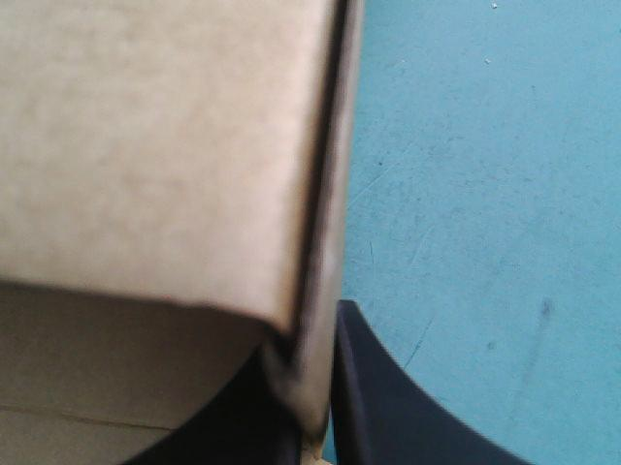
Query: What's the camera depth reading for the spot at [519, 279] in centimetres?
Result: 26.3 cm.
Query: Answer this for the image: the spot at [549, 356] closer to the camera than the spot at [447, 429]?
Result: No.
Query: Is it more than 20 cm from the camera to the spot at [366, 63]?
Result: Yes.
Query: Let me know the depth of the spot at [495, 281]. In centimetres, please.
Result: 26.2 cm.
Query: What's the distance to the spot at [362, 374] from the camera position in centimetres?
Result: 8.4 cm.
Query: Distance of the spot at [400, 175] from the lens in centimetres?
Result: 28.6 cm.
